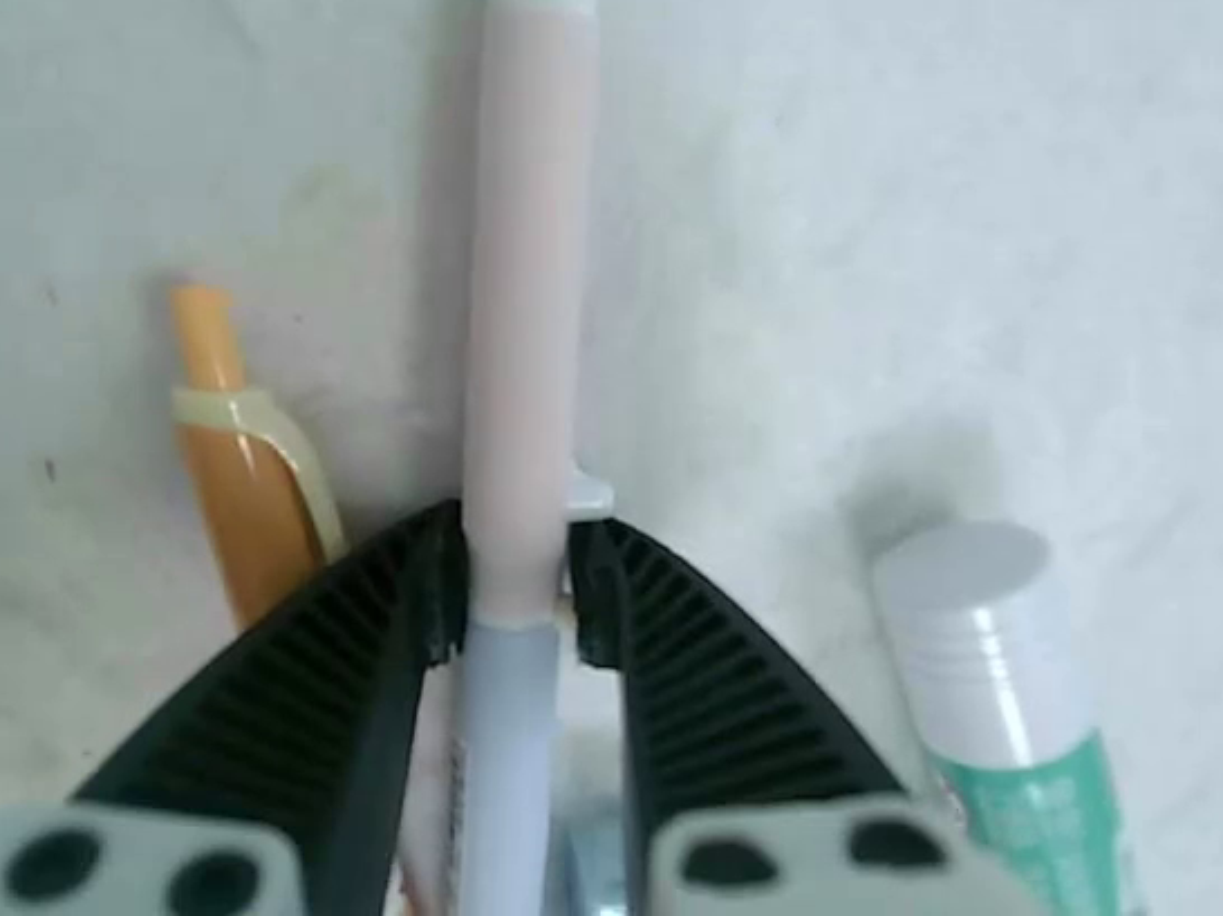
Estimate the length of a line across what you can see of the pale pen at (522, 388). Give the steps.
Actual size ≈ 1.2 cm
Opposite edges: (467, 386), (574, 391)
Apparent size = √((574 - 467)² + (391 - 386)²) = 107 px
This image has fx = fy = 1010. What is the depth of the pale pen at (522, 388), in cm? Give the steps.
Distance = focal length · actual size / apparent size = 1010 · 1.2 / 107 = 11.3 cm
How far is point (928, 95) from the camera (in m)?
0.111
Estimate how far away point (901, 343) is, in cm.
11.7
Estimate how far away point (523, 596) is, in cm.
11.4
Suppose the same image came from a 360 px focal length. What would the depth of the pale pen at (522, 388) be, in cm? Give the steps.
Distance = focal length · actual size / apparent size = 360 · 1.2 / 107 = 4.0 cm
